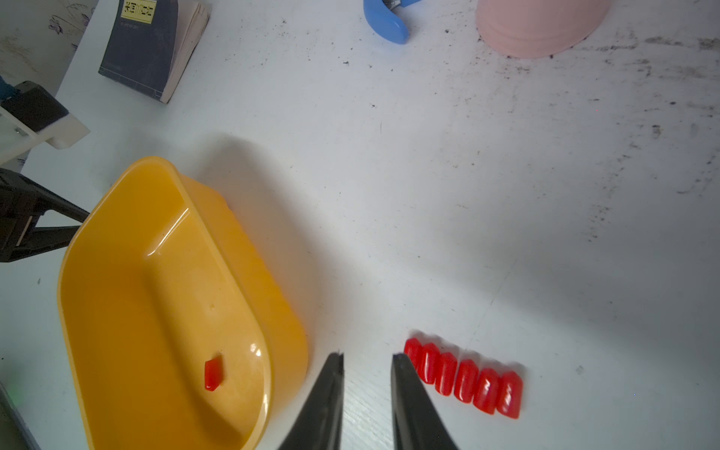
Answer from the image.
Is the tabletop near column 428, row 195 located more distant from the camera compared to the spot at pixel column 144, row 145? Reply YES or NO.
NO
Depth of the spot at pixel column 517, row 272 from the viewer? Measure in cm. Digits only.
17.3
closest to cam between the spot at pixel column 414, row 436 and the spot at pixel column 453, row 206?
spot at pixel column 414, row 436
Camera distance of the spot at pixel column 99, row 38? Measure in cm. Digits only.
43.1
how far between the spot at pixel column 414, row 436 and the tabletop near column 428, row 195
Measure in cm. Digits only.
16.3
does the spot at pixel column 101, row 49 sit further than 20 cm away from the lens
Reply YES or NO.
YES
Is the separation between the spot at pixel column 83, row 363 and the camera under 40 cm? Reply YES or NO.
YES
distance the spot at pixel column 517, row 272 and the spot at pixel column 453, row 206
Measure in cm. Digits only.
6.0
